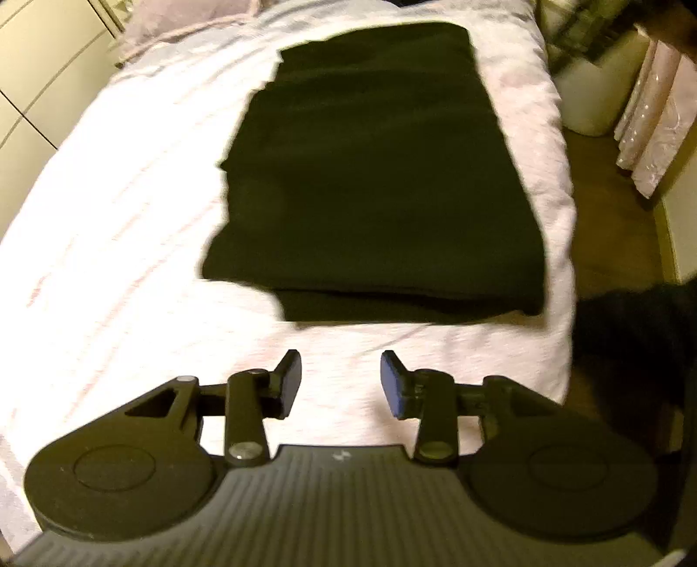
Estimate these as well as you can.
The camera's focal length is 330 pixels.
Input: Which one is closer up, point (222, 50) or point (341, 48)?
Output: Point (341, 48) is closer.
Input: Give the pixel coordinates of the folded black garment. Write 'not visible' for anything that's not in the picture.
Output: (374, 182)
